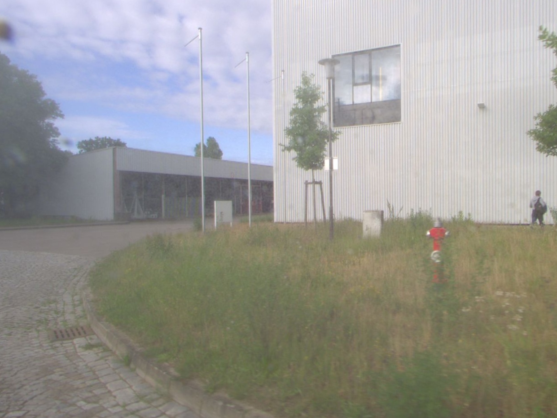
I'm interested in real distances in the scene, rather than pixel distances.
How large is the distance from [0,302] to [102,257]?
228 inches

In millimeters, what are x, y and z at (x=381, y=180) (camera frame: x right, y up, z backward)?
(5909, 1596, -24692)

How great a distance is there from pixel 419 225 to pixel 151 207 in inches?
1261

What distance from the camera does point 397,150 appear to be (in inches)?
951

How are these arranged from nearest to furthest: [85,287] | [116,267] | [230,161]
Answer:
[85,287] < [116,267] < [230,161]

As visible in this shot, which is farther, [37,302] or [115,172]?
[115,172]

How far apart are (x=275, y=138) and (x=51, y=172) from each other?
882 inches

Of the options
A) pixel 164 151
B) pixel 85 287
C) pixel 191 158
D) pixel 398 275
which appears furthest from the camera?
pixel 191 158

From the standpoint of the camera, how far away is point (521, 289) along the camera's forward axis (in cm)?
640

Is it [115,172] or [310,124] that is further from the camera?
[115,172]

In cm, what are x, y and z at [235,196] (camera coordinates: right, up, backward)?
(-447, 135, -4916)

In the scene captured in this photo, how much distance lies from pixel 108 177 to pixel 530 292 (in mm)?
35152

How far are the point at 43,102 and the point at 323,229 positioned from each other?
35.6 metres

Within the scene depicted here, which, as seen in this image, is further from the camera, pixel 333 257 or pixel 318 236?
pixel 318 236

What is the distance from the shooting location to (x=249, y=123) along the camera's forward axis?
828 inches

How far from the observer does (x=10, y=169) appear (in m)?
33.4

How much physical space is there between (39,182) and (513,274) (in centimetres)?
4185

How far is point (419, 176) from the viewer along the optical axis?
23502mm

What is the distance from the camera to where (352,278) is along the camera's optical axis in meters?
8.13

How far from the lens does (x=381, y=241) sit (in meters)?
11.9

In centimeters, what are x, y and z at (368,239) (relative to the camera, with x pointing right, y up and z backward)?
(255, -82, -1223)

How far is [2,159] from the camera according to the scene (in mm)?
33462

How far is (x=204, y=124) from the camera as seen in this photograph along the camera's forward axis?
60.8 feet
